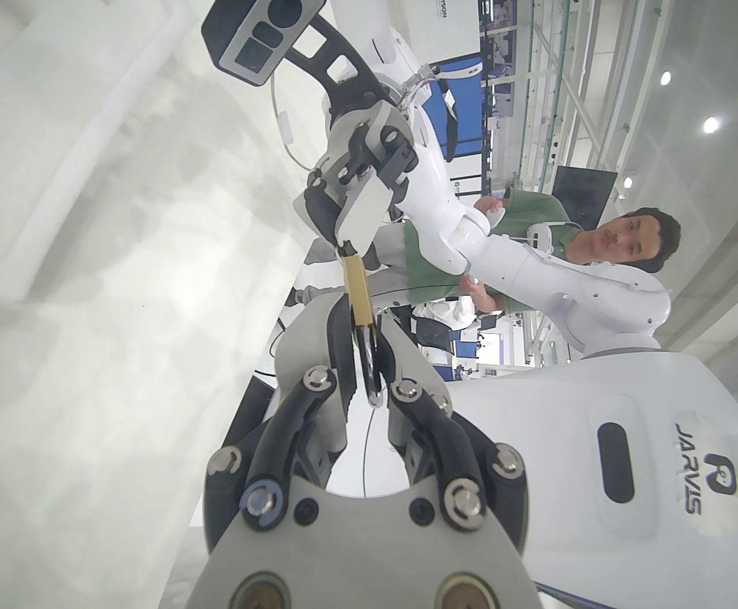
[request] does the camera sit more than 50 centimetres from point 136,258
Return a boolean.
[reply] False
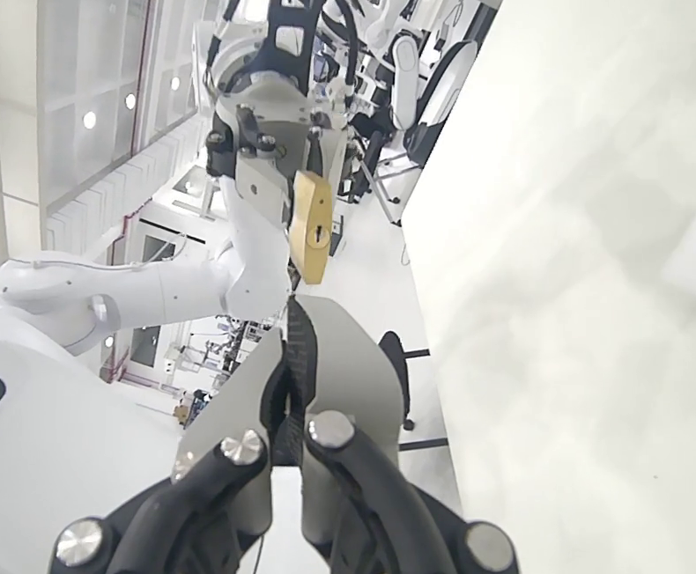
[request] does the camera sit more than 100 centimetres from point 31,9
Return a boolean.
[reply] True
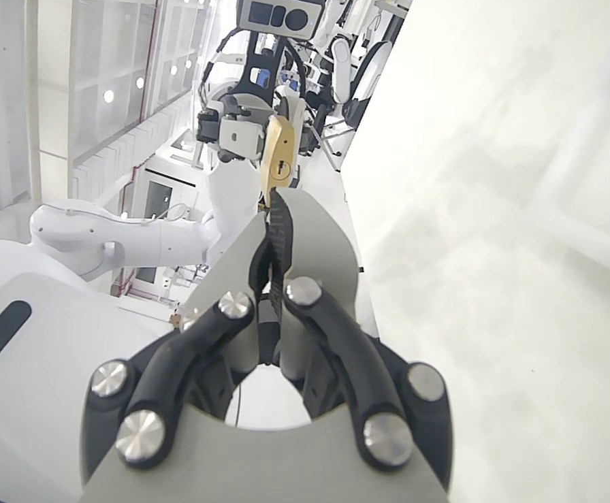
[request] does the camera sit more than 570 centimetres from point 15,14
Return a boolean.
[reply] False
